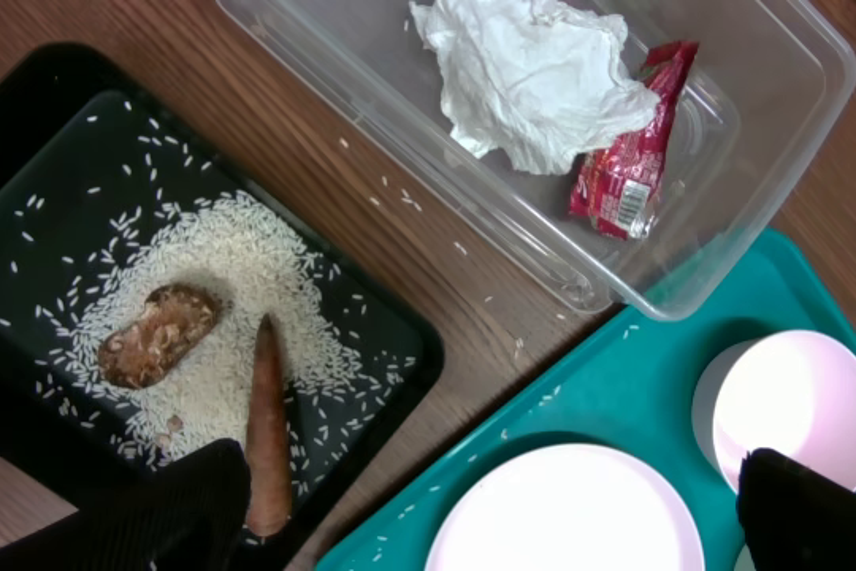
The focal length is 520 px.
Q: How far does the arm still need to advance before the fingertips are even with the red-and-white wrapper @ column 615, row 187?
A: 26 centimeters
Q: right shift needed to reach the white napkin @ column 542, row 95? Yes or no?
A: yes
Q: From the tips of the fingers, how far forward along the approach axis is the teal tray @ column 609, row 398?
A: 21 centimeters
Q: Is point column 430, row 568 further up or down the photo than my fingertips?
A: down
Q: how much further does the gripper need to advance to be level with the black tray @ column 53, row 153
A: 22 centimeters
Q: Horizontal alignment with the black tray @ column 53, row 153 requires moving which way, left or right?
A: left
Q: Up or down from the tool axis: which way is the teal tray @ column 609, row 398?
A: down
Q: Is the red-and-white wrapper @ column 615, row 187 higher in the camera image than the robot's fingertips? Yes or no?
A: yes
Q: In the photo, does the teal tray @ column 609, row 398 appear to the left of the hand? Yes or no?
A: no
